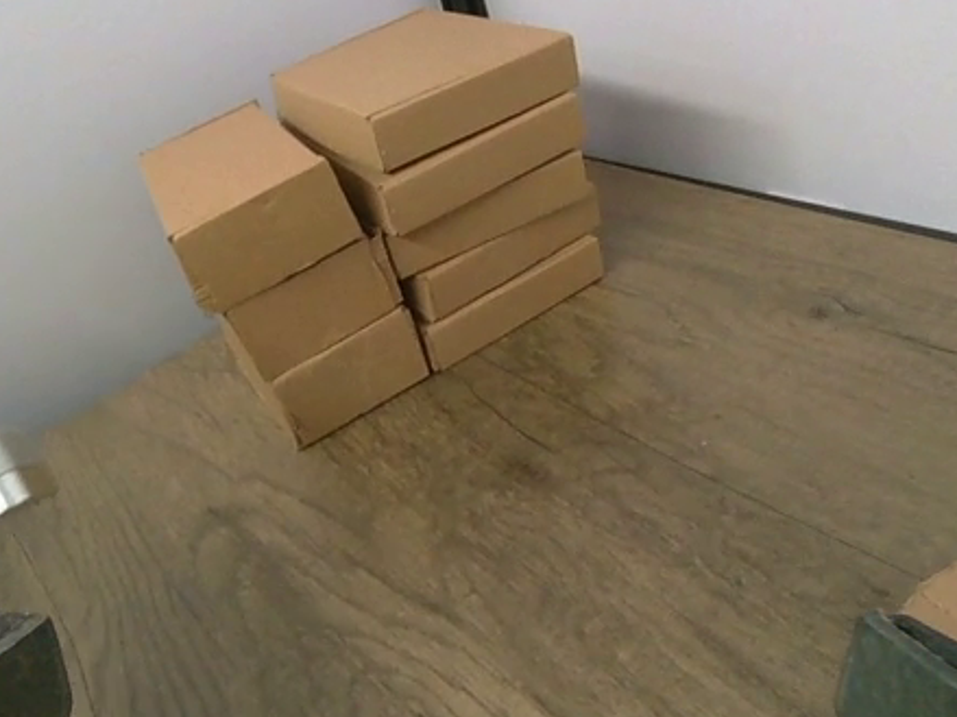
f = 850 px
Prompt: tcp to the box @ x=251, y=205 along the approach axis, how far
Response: That'd be 36cm.

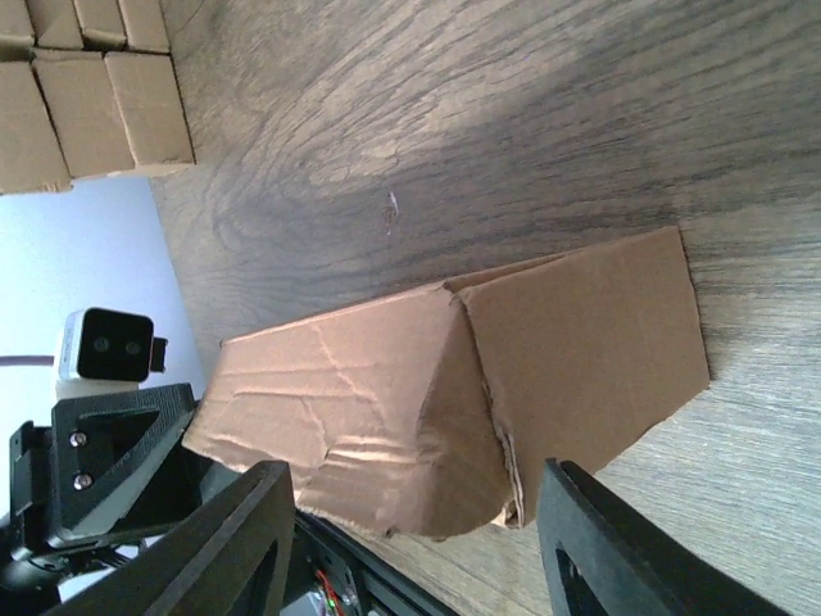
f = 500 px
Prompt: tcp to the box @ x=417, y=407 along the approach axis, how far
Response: That'd be 1cm.

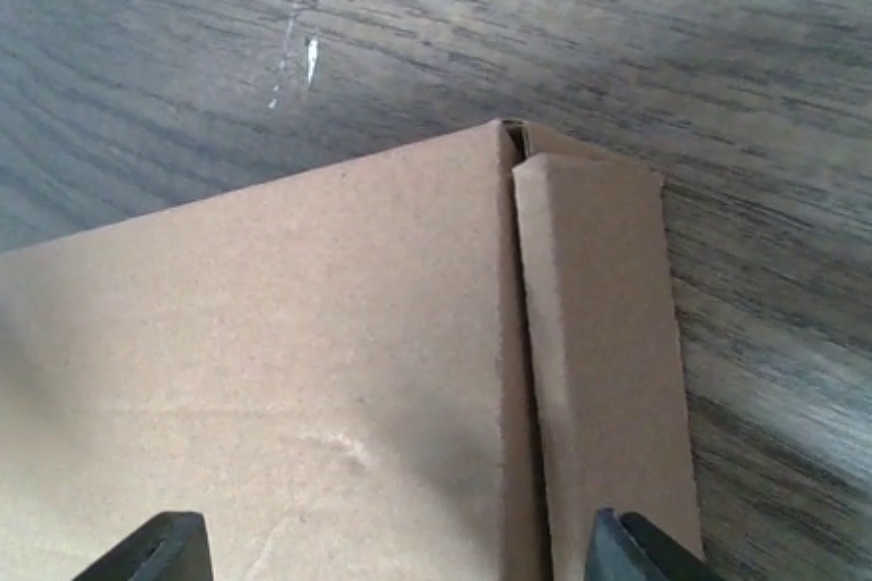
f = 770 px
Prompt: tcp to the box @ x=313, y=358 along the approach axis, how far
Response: That'd be 4cm.

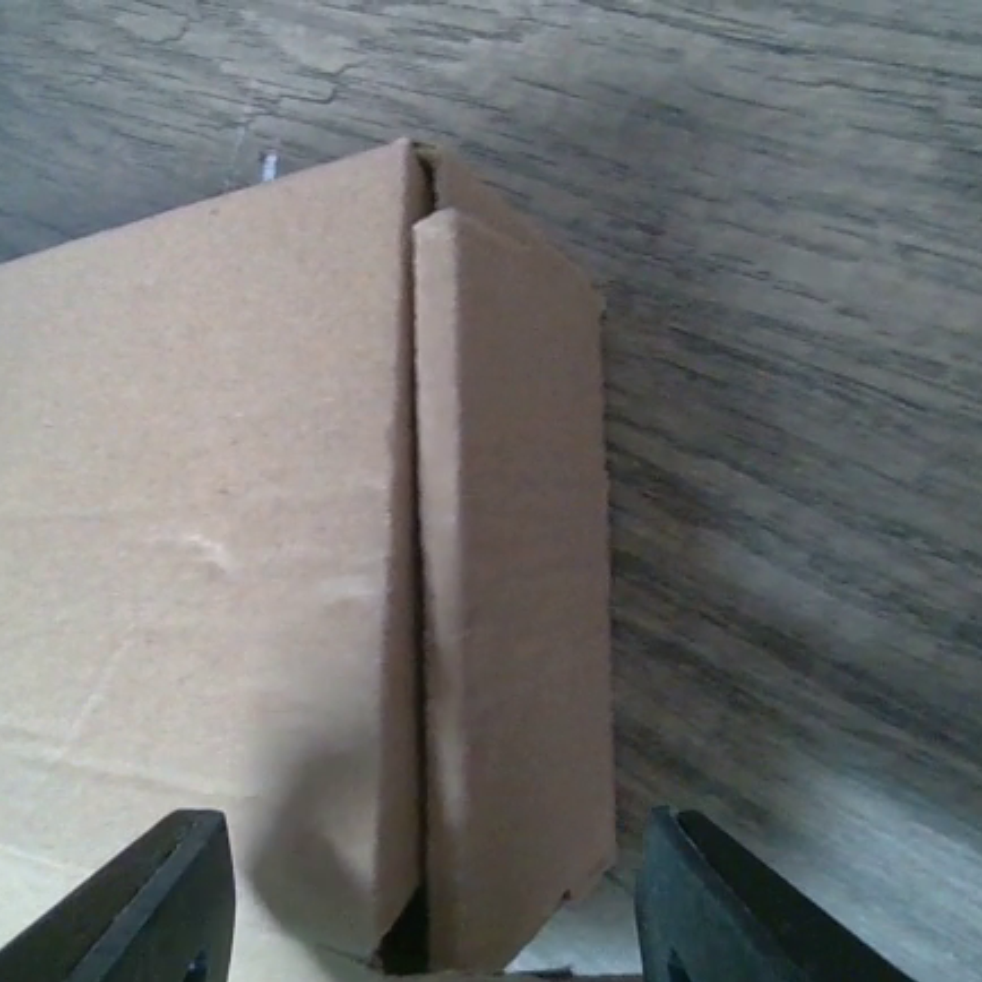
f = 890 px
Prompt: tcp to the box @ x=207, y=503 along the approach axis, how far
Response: That'd be 3cm.

